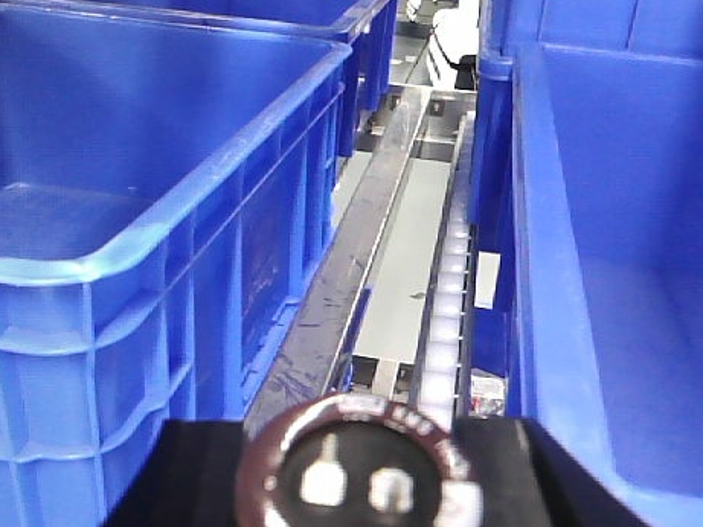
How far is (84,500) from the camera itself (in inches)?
10.98

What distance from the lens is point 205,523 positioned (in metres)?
0.09

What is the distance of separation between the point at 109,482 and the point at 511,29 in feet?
1.44

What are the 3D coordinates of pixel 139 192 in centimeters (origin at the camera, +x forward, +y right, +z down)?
(67.2, -18.3, -6.1)

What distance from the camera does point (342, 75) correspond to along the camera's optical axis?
60.6 cm

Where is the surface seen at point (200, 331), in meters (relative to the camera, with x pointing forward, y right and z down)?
(0.338, -0.066, 0.030)

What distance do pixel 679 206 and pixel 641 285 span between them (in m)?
0.06

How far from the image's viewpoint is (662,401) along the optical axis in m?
0.47

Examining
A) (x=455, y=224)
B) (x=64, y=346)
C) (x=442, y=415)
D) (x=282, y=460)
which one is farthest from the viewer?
(x=455, y=224)

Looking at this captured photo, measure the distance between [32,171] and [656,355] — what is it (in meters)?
0.52

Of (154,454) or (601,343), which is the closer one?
(154,454)

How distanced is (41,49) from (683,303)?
529 millimetres

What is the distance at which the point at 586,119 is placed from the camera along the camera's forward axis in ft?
1.85

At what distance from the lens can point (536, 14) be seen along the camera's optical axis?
562 mm

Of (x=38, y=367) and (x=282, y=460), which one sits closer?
(x=282, y=460)

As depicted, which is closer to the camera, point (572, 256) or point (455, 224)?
point (572, 256)

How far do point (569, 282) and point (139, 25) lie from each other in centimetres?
47.1

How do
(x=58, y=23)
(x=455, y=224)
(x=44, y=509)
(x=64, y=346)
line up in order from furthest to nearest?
(x=455, y=224) → (x=58, y=23) → (x=44, y=509) → (x=64, y=346)

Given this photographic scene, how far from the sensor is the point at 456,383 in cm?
50.4

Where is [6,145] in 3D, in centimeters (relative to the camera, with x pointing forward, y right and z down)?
(65.5, -28.9, -9.9)

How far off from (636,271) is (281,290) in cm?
27.7

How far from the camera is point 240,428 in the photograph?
0.349 feet

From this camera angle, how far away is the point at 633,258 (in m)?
0.60
